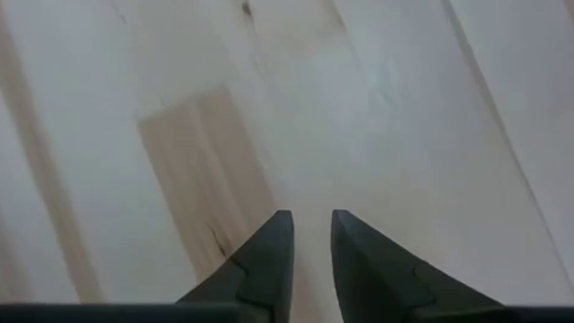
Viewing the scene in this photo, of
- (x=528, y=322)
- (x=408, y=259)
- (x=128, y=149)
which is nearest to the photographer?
(x=528, y=322)

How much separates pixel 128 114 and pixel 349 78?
3.44 inches

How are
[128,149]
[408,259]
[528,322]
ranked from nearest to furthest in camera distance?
[528,322], [408,259], [128,149]

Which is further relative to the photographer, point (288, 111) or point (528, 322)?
point (288, 111)

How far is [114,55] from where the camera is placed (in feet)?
0.50

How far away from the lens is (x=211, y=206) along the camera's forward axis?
15.2 centimetres

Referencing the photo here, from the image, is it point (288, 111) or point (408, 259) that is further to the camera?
point (288, 111)

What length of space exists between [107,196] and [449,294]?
129 mm

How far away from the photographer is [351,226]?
9.5 cm

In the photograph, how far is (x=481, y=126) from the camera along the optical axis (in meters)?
0.16

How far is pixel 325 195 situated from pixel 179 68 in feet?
0.25

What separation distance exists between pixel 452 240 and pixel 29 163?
167 millimetres

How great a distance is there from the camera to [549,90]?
16.1cm

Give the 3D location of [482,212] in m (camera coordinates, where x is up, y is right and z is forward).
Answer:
(-0.020, 0.077, 0.158)

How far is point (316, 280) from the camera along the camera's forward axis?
15.3cm

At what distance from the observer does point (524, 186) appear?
159mm

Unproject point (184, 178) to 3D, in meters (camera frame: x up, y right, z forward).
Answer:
(-0.007, -0.040, 0.151)

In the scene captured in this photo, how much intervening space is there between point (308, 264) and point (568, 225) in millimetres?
105

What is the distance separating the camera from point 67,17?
0.15 meters

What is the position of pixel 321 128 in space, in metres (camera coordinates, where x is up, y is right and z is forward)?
(0.013, 0.013, 0.155)

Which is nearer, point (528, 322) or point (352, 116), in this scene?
point (528, 322)

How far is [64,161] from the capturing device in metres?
0.15

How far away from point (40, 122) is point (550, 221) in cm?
20.5
